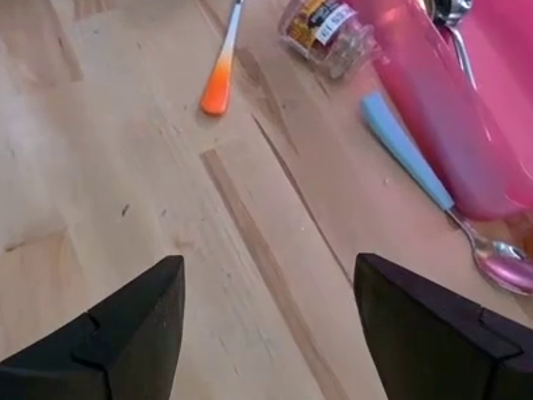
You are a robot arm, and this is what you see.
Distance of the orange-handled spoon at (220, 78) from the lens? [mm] approximately 289 mm
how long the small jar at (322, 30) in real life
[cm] approximately 6.2 cm
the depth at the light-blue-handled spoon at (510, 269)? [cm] approximately 25.0 cm
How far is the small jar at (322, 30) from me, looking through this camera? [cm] approximately 27.3 cm
